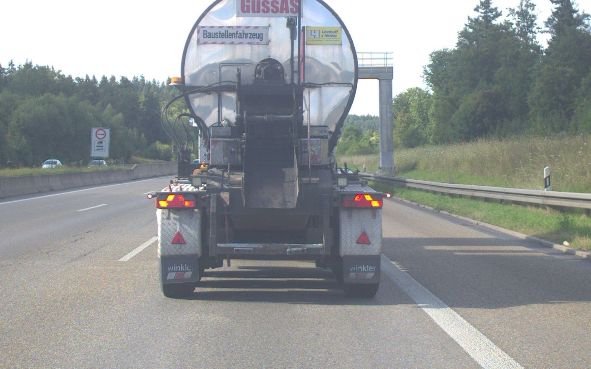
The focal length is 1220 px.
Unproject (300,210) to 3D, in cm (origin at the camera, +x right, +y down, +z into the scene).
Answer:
(5, 27, 1292)

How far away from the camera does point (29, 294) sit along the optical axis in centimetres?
1398

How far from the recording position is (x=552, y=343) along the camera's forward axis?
1032 cm

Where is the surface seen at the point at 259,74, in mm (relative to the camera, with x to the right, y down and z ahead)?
(-404, -1229, 13784)

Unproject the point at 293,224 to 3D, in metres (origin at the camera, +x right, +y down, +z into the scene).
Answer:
(-0.02, 0.43, 13.18)

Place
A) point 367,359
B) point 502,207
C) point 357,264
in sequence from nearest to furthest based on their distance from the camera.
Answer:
1. point 367,359
2. point 357,264
3. point 502,207

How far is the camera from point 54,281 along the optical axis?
15.5 meters

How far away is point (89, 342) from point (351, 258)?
144 inches

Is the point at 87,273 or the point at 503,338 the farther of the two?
the point at 87,273

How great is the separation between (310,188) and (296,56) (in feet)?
5.34

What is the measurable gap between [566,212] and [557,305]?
1536 centimetres

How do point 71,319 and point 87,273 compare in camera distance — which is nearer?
point 71,319

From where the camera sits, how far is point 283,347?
33.2 ft

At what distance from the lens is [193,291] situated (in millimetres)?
13080

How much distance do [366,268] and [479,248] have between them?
29.6 feet

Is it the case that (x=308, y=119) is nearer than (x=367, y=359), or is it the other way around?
(x=367, y=359)

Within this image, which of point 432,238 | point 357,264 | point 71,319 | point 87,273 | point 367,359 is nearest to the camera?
point 367,359

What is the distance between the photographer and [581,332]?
36.7 feet

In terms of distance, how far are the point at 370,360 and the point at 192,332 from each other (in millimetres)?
2073

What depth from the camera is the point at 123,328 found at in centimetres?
1107

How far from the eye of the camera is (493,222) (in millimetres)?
29648

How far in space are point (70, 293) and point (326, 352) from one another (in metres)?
5.05

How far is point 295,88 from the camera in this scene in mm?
13395
